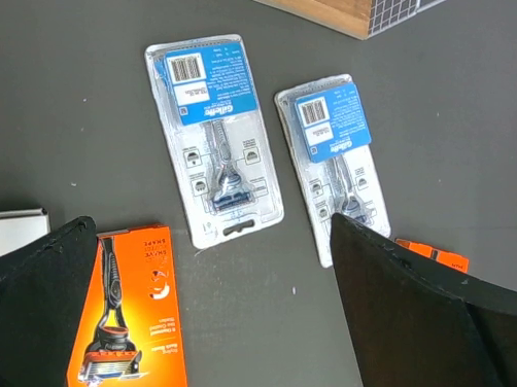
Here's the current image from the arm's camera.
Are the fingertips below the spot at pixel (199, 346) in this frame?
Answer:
No.
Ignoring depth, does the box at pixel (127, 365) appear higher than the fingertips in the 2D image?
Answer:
No.
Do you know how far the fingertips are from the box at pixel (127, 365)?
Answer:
Roughly 25.3cm.
